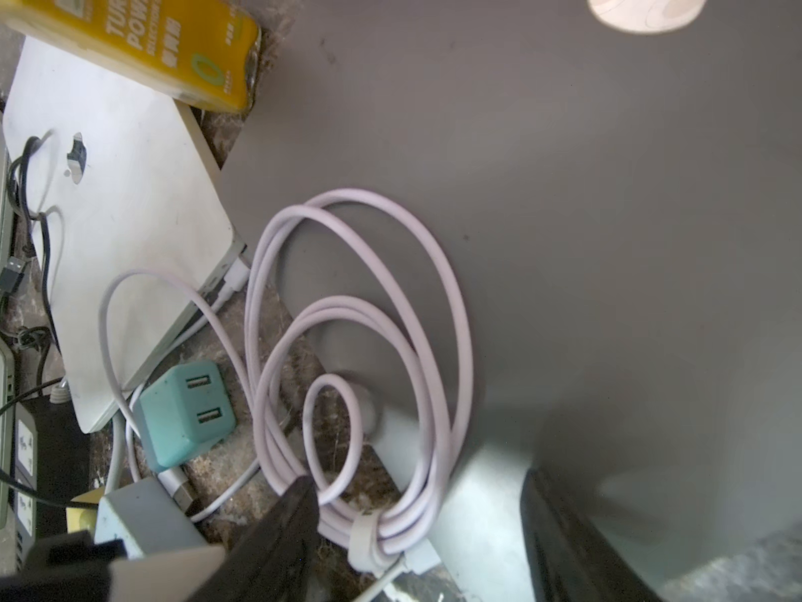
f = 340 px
gap fingertips the closed silver MacBook near (124, 234): 0.24 metres
range to the dark grey laptop near (619, 207): 0.09 metres
the teal two-port USB adapter near (188, 417) from gripper fingertips: 0.14 metres
L/R offset to the dark grey laptop near (619, 207): 0.05 metres to the right
